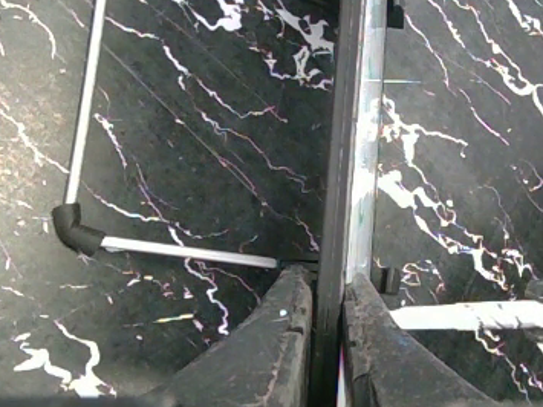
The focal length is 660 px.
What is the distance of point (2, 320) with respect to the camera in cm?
27.9

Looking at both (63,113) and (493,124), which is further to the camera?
(493,124)

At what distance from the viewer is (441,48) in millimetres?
420

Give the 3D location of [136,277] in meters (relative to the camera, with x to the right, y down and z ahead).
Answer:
(-0.060, 0.033, 0.306)

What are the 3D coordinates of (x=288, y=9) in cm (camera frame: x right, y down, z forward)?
(1.0, -10.8, 36.9)

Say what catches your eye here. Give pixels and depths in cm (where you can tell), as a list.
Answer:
- marker (525,317): 23.9 cm
- wire stand (89,91)

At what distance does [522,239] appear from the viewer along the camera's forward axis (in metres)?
0.427

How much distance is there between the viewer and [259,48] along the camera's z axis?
0.357 meters

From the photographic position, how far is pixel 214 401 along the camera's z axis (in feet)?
0.247

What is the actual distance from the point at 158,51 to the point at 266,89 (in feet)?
0.197

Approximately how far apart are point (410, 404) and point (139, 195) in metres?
0.255

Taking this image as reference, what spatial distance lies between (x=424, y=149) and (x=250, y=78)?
120mm

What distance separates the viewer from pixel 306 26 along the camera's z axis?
0.373 meters

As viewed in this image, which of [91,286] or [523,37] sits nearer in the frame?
[91,286]

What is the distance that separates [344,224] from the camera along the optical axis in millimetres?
133

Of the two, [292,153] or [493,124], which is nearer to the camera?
[292,153]

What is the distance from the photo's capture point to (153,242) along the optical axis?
311 mm

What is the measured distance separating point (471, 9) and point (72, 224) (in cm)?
30.0
